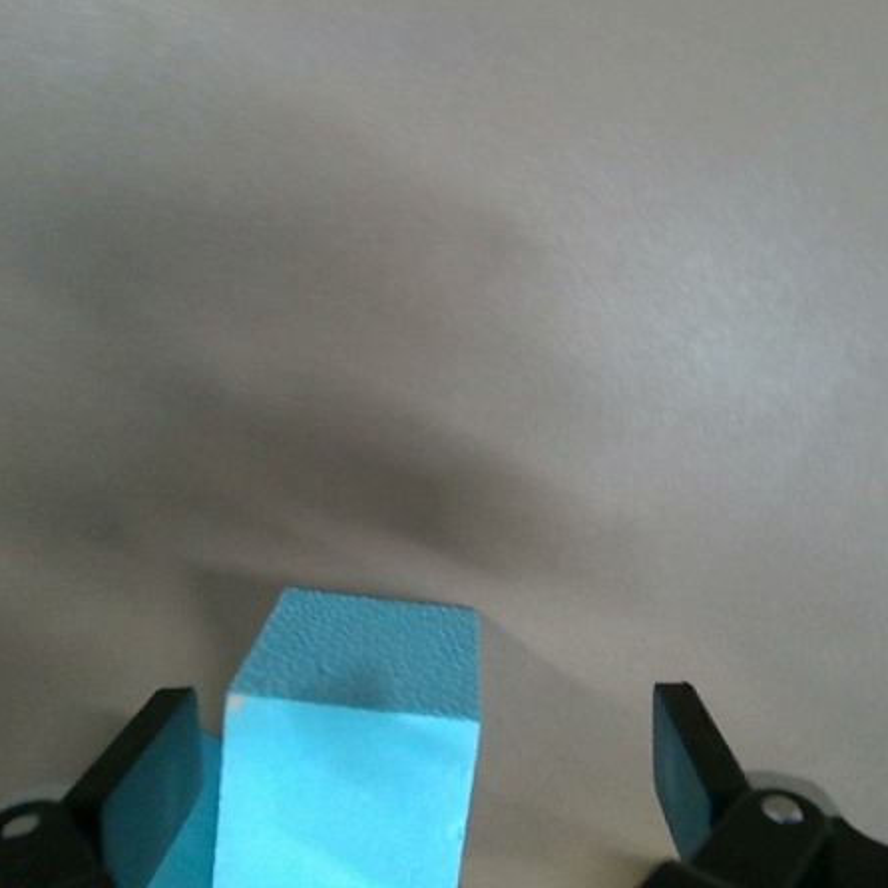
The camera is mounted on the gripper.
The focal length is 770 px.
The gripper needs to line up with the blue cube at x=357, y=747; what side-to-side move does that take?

About 18mm left.

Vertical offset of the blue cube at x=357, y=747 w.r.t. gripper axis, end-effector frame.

Nudge it 21mm down.

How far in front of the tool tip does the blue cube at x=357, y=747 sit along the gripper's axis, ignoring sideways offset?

14mm in the pointing direction.

